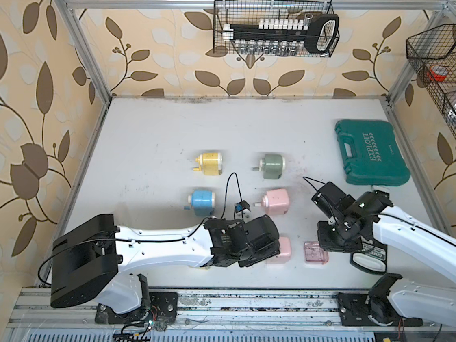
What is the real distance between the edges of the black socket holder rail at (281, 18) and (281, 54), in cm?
10.8
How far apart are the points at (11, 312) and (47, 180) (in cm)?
33.7
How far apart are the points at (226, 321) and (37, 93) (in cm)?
79.1
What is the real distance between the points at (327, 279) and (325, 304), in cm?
6.2
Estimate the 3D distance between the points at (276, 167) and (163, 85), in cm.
58.1
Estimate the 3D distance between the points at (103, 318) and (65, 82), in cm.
71.8
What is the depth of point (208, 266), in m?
0.569
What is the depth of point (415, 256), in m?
0.515
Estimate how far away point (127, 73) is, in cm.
117.7
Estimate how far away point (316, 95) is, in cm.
125.4
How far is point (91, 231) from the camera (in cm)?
45.6
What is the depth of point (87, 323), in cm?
73.8
